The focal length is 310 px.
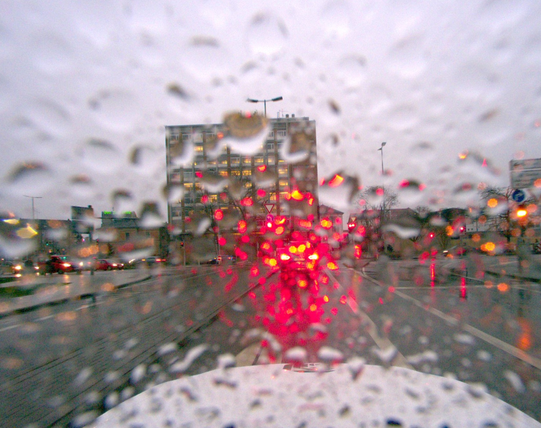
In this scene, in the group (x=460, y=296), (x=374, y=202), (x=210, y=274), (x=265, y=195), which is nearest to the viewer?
(x=460, y=296)

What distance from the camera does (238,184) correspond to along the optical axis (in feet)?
74.1

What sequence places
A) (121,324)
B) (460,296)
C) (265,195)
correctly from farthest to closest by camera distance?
(265,195)
(460,296)
(121,324)

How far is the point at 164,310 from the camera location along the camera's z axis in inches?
287

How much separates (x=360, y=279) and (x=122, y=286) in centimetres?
1467

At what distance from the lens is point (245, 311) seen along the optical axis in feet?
23.9

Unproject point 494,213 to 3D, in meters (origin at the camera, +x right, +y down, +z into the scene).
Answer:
(10.88, -0.05, 13.95)

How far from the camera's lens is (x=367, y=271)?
21.0 metres

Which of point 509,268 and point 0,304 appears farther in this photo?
point 509,268

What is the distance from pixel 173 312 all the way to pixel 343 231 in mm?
16656

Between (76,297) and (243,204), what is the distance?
12547 millimetres

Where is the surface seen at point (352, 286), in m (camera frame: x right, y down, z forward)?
(5.92, 5.10, 21.17)

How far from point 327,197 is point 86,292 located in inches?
605

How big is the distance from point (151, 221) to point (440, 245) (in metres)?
53.8

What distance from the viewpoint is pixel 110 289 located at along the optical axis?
47.1ft

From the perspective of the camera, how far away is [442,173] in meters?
15.0

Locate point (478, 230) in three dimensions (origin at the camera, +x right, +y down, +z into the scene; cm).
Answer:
(1034, 78, 1424)

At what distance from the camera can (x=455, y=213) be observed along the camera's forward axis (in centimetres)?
1481

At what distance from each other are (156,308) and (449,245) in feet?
215

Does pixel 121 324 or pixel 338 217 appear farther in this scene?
pixel 338 217

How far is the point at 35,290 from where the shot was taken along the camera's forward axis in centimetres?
1672

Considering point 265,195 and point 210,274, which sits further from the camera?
point 210,274

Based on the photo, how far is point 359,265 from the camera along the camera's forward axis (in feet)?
69.9
